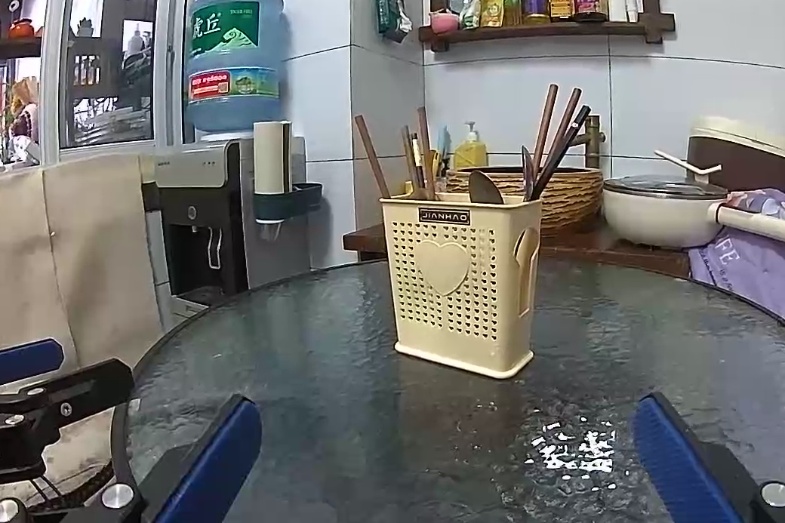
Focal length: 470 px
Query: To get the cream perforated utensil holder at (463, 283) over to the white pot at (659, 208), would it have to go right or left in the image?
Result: Right
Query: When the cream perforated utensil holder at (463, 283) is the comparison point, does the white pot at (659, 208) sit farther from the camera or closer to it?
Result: Farther
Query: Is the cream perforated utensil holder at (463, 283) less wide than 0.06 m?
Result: No
